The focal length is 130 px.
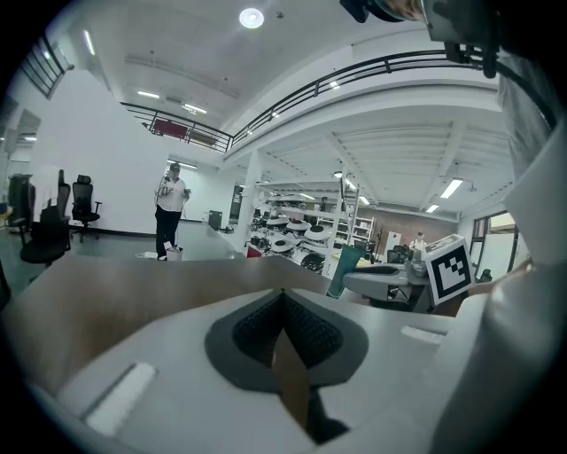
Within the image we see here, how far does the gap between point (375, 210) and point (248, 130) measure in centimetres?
562.0

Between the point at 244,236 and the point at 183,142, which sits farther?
the point at 183,142

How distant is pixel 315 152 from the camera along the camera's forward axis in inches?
110.82

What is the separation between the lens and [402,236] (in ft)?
13.464

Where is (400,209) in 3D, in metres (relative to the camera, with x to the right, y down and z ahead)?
(4.574, -0.595, 4.187)

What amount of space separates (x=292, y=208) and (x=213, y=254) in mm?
1852

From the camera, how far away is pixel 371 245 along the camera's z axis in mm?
3925

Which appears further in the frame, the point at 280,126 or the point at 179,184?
the point at 280,126

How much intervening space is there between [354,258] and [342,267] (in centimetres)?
2.7

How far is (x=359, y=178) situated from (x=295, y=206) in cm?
231.6

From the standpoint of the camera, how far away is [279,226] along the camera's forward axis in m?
2.245

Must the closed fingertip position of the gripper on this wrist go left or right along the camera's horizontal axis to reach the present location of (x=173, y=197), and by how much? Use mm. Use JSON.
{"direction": "left", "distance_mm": 1626}

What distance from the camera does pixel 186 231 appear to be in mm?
3554

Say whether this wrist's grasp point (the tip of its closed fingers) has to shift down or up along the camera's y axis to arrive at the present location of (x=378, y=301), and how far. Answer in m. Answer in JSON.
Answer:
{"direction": "down", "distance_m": 0.066}

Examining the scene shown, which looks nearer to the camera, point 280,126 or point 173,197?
point 173,197

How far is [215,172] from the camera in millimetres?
5065

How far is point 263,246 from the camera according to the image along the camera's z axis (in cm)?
240.2

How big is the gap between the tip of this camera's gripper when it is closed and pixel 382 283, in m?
0.144

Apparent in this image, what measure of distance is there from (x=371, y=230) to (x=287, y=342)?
5.729 metres

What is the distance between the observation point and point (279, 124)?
80.97 inches

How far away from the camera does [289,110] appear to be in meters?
1.828

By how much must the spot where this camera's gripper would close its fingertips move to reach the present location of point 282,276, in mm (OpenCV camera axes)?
(-11, 194, 512)

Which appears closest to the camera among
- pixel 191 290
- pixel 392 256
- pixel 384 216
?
pixel 191 290

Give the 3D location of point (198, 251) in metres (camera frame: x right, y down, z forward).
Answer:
(-1.710, 0.538, 2.445)

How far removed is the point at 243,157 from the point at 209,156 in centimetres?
171.3

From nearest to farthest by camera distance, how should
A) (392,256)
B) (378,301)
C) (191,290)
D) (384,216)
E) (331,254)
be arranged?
1. (378,301)
2. (191,290)
3. (331,254)
4. (392,256)
5. (384,216)

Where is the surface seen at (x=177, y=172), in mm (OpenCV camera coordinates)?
(-1642, -823, 1697)
